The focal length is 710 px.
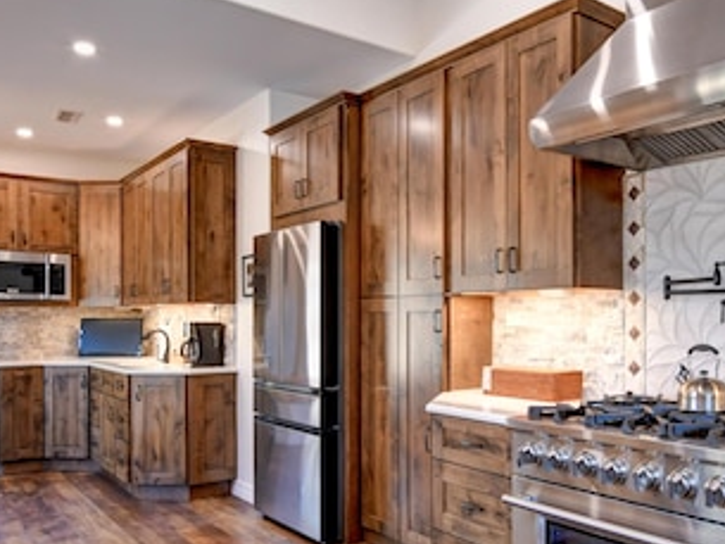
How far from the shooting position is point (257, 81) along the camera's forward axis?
505 cm

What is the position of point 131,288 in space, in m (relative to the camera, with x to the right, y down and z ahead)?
(-1.91, 0.16, 6.61)

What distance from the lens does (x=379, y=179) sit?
3.98 metres

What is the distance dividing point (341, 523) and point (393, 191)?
6.18ft

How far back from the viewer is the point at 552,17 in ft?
9.31

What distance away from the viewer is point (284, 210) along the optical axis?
4.80 meters

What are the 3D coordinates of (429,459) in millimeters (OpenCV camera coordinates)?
(345, 937, 3494)

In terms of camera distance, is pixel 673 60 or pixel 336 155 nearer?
pixel 673 60

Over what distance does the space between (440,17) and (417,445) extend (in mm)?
2468

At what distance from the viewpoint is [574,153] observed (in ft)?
8.62

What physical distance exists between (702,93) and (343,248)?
7.92 feet

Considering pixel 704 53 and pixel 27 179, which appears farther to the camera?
pixel 27 179

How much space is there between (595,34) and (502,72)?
441 millimetres

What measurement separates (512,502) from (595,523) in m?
0.39

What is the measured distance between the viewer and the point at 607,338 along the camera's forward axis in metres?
2.99

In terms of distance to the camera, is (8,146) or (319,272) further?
(8,146)

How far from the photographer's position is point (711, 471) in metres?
1.81

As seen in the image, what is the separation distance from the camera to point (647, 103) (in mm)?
2103

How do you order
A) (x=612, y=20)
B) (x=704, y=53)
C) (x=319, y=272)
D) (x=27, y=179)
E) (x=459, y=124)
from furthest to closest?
(x=27, y=179) > (x=319, y=272) > (x=459, y=124) > (x=612, y=20) > (x=704, y=53)

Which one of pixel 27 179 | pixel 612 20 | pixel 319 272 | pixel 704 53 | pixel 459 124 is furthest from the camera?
pixel 27 179

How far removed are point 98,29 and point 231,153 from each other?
59.9 inches

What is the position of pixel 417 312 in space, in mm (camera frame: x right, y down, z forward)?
(301, 211, 3665)

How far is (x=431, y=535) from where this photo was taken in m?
3.21
